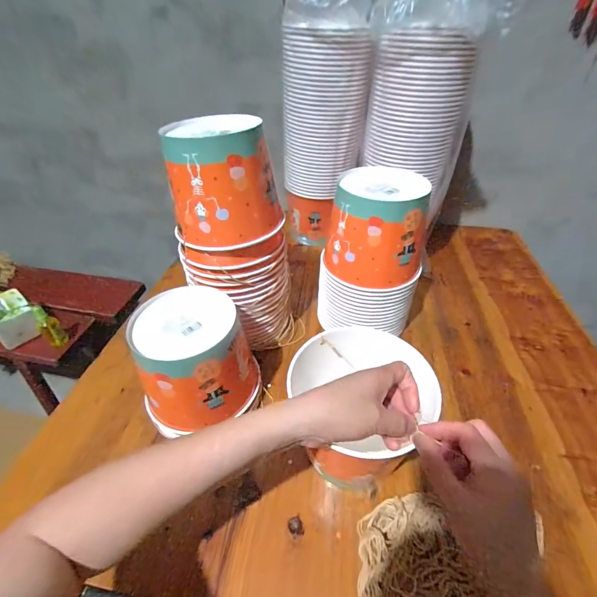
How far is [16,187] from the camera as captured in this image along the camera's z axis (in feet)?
3.269

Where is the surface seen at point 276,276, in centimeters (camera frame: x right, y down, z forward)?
(-3.5, -3.5, 50.5)

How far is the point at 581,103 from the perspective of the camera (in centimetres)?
70.2

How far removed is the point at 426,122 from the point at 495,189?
0.367 meters

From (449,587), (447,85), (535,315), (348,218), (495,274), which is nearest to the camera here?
(449,587)

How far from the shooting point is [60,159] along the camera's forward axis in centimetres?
100.6

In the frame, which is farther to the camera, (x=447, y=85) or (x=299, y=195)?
(x=299, y=195)

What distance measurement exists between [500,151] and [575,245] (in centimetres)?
37.2

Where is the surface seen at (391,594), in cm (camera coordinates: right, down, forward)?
(9.2, 29.3, 31.8)

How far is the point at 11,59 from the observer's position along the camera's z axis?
767 millimetres

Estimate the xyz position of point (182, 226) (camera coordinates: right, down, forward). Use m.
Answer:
(-0.156, -0.097, 0.431)

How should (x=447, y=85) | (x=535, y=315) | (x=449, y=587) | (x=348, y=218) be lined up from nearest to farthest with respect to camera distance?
(x=449, y=587) < (x=348, y=218) < (x=447, y=85) < (x=535, y=315)

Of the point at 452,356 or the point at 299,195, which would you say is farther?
the point at 299,195

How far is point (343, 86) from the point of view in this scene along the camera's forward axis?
0.583 metres

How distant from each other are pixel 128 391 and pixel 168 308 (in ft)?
0.620

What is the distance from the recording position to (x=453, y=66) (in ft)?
1.689

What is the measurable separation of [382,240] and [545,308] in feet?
1.398

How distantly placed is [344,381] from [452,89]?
21.07 inches

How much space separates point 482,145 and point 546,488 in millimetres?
731

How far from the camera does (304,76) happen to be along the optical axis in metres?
0.589

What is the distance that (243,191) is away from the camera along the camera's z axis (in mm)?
402

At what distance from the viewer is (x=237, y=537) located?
0.360 metres

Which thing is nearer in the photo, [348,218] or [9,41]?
[348,218]
